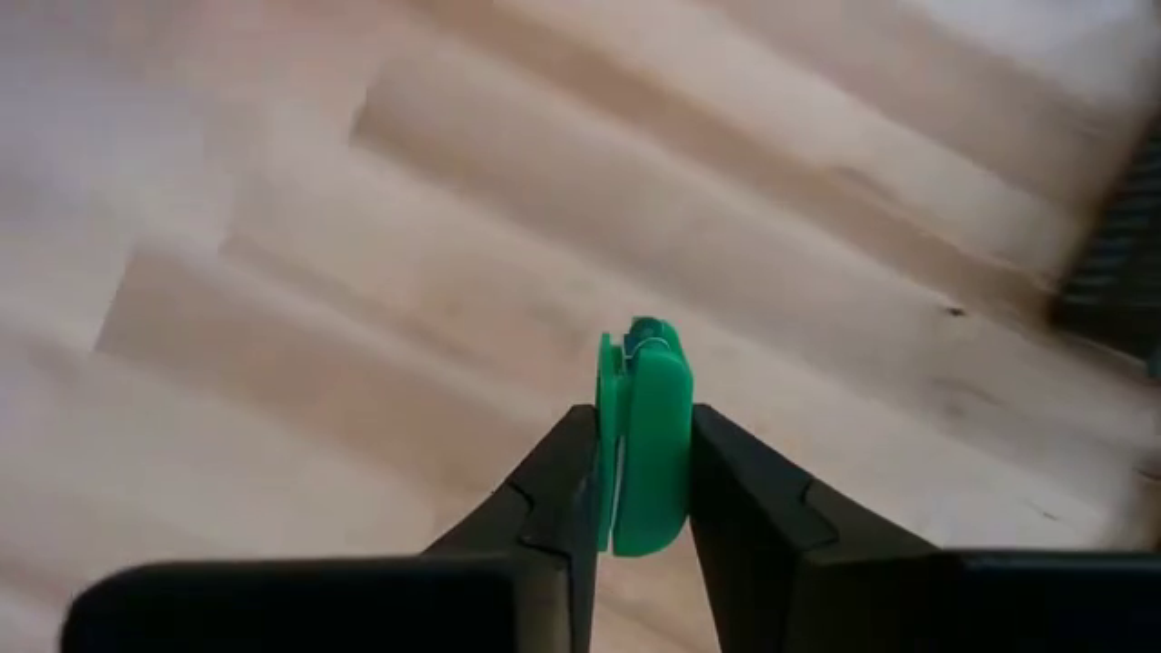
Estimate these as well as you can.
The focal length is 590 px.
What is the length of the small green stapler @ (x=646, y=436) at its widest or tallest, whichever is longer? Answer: Approximately 3.9 centimeters
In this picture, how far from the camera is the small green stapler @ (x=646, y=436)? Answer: Approximately 9.1 centimeters
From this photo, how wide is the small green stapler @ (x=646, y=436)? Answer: Approximately 1.4 centimeters
